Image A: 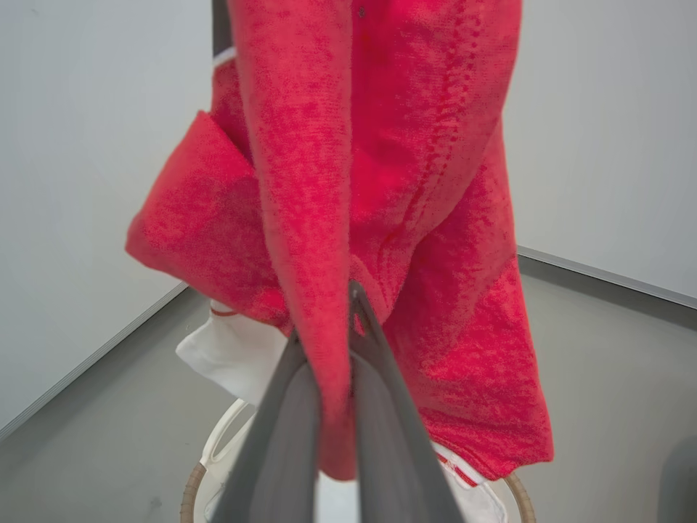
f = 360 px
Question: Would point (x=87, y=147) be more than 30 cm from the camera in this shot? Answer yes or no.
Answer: yes

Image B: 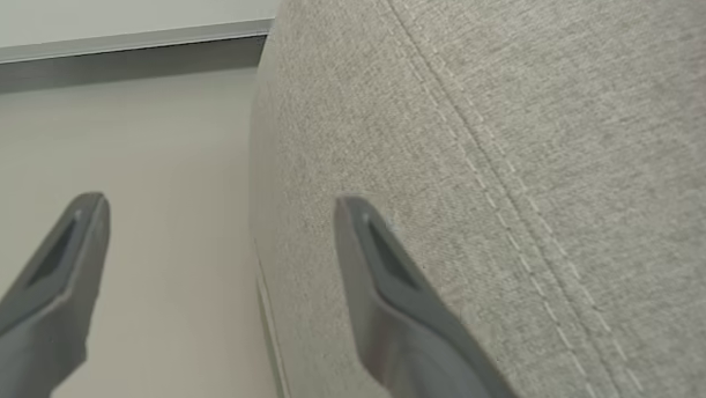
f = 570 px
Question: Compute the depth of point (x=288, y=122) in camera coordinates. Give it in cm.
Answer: about 25.1 cm

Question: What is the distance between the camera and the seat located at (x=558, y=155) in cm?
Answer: about 16.5 cm

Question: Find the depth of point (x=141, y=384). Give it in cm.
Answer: about 42.2 cm

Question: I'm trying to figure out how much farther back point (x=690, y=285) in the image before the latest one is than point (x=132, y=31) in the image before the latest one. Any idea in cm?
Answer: about 11.4 cm

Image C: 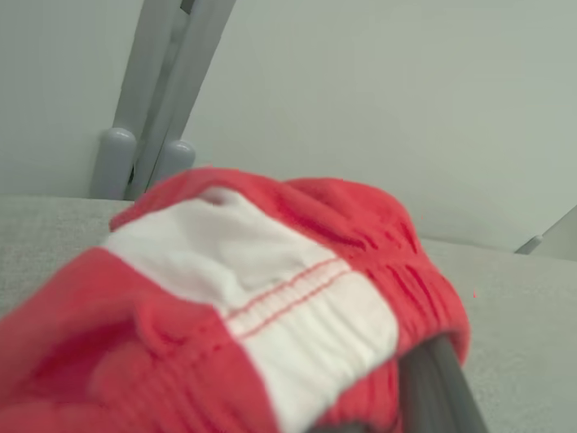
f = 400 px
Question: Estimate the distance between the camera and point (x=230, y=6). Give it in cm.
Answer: about 47.1 cm

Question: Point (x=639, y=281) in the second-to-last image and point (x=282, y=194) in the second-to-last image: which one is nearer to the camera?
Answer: point (x=639, y=281) in the second-to-last image

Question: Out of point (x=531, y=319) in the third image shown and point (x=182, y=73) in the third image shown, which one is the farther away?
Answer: point (x=182, y=73) in the third image shown

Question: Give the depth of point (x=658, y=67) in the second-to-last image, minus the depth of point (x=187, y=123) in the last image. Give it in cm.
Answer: -40.0 cm

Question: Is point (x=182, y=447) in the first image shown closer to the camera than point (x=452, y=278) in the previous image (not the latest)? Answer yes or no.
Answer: no

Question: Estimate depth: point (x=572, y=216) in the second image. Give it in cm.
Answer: about 15.6 cm

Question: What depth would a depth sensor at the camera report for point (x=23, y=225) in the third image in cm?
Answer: about 25.6 cm

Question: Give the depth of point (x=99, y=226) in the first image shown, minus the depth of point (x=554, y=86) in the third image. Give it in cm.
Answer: -14.0 cm

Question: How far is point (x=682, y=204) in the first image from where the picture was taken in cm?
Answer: about 49.3 cm

